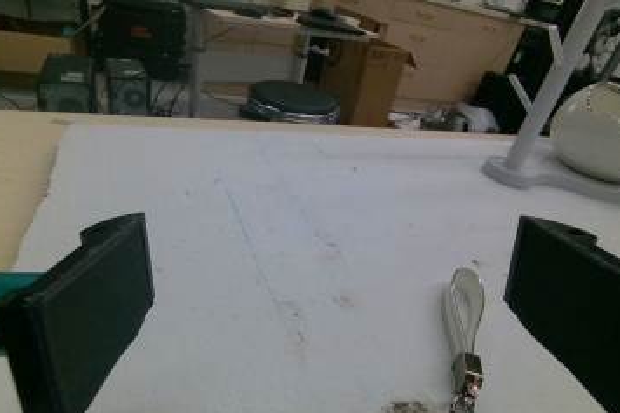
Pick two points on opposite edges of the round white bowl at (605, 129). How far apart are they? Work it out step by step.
Real size ≈ 12.3 cm
Edge pixels: (605, 84), (605, 180)
Size in pixels = 180 − 84 = 96 px
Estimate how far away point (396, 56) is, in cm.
226.3
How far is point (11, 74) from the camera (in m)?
2.173
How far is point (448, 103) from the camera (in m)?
3.167
